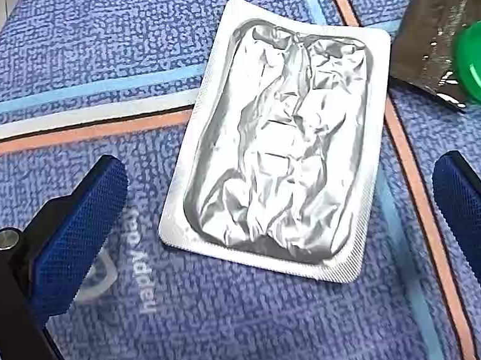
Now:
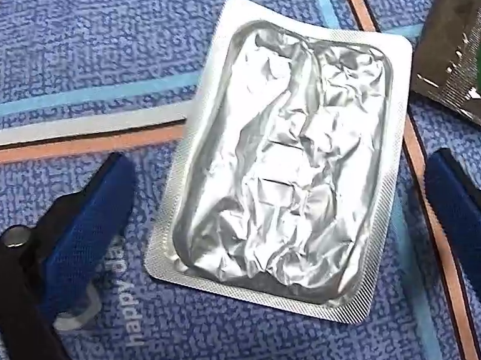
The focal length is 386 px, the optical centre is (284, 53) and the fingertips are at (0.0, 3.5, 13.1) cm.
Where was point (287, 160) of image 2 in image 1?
[282, 136]
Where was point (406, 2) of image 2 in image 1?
[386, 1]
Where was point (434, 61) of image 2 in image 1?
[411, 51]
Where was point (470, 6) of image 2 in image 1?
[445, 3]
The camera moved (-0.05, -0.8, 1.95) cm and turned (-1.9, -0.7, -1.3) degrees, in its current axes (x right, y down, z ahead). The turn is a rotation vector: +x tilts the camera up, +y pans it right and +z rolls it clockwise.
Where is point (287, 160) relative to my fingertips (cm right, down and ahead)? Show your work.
Same point in image 1: (282, 136)
Lens distortion: small
Without the rotation = (282, 136) rotated by (1.9, 0.7, 1.3) degrees = (285, 123)
Disparity in y = 123 - 160 = -37 px
Pixels from centre = 123 - 53 = 70 px
Depth = (focal length * move down - pixels from centre * move ahead) / disparity = (386 * (-0.8) - 70 * 1.95) / (-37) = (-308.8 - 136.5) / (-37) = -445.3 / (-37) = 12.0 cm
Right of the camera = (x - centre x) * depth / focal length = (287 - 284) * 12.0 / 386 = 0.1 cm
Down from the camera = (y - centre y) * depth / focal length = (160 - 53) * 12.0 / 386 = 3.3 cm
Offset = (right, down, depth) - fingertips = (0.1, 3.3, 12.0) - (0.0, 3.5, 13.1) = (0.1, -0.2, -1.1) cm
Between the fingers? yes
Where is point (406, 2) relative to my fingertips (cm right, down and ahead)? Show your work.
Same point in image 1: (386, 1)
Lens distortion: too large to triangulate
Depth by eye: about 15.7 cm
Right of the camera: about 5.2 cm
Down from the camera: about -2.2 cm
Offset = (right, down, depth) - fingertips = (5.2, -2.2, 15.7) - (0.0, 3.5, 13.1) = (5.2, -5.7, 2.6) cm
Between the fingers? no
